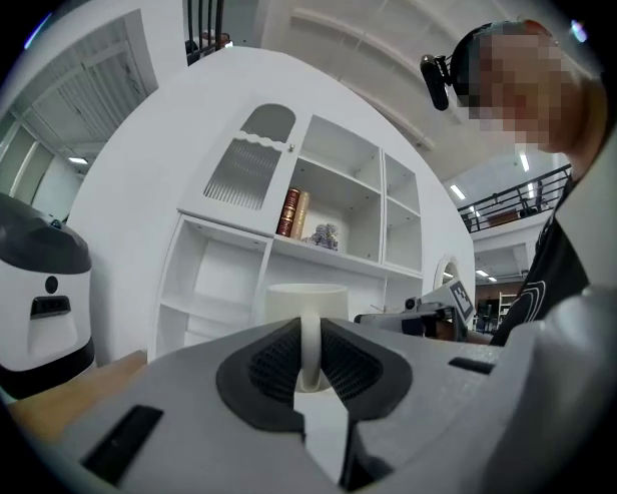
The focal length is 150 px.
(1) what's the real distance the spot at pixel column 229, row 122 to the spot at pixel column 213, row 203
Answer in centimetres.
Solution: 35.1 centimetres
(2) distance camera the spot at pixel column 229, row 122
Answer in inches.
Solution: 17.0 inches
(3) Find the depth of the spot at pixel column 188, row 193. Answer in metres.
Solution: 0.355 metres
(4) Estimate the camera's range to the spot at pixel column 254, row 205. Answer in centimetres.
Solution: 41.7 centimetres
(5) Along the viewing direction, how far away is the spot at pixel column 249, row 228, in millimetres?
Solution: 400 millimetres
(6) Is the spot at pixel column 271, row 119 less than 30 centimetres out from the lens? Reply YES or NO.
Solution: NO
